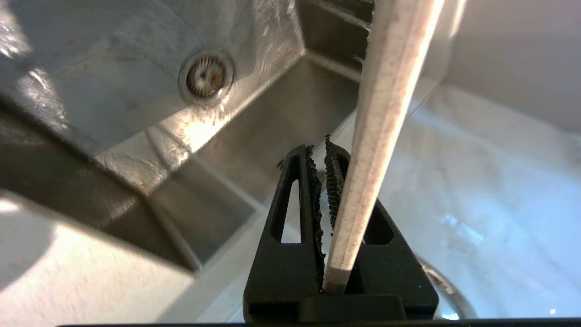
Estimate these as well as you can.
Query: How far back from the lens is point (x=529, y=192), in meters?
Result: That's 0.58 meters.
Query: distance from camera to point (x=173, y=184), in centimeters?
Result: 57 centimeters or so.
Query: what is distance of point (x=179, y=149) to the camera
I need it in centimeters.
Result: About 58 centimeters.
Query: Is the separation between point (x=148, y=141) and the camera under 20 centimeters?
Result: no
